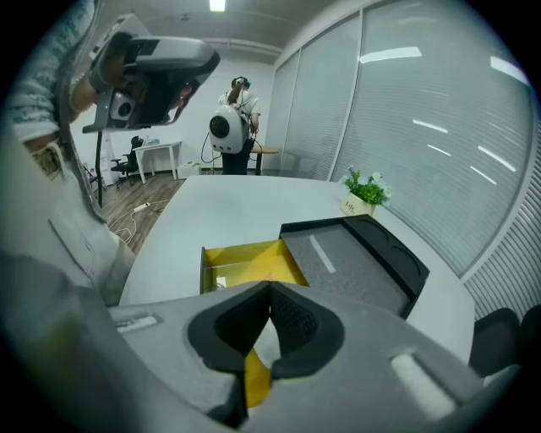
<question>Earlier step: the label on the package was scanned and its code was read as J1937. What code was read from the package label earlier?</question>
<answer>J1937</answer>
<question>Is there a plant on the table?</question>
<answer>Yes, there is.</answer>
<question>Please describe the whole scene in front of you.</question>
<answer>You are looking over a white table that holds a yellow open box, a dark tray-like box and a small potted plant with white flowers. A person stands in the background, and someone at the left is partly in view beside a handheld device. Glass panels with blinds run along the right side of the room.</answer>
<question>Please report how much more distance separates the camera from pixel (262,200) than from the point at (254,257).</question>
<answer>212 mm</answer>
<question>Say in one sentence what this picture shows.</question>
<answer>It shows a wide-angle view of a white table in an office-like room, with open boxes and a potted plant on it and a person standing in the background.</answer>
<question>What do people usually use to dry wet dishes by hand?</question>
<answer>A dish towel</answer>
